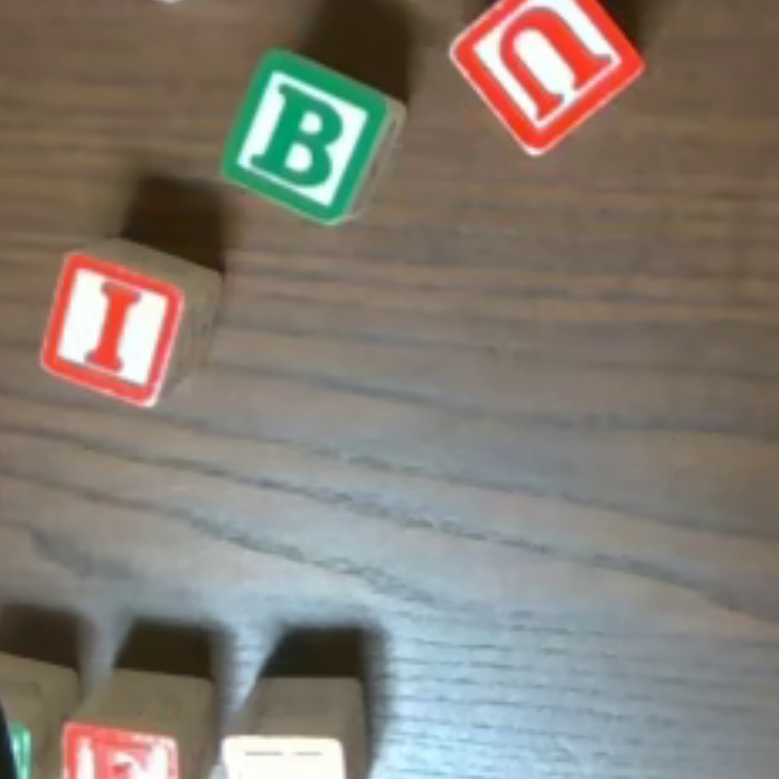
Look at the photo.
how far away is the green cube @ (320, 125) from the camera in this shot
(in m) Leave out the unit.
0.236
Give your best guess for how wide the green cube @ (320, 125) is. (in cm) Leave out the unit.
3.2
